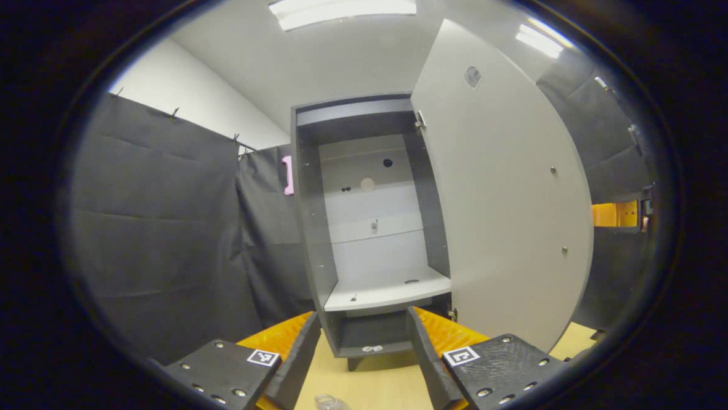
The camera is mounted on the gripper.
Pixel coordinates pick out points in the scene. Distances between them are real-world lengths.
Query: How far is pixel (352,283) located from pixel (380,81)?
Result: Roughly 94.3 inches
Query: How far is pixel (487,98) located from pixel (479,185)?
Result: Roughly 6.9 inches
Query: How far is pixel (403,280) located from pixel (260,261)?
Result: Roughly 33.6 inches
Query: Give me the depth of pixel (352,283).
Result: Roughly 25.5 inches
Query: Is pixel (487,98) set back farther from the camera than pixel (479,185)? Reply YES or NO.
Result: NO
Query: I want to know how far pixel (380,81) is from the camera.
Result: Roughly 75.9 inches
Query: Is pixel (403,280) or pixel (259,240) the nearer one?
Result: Pixel (403,280)
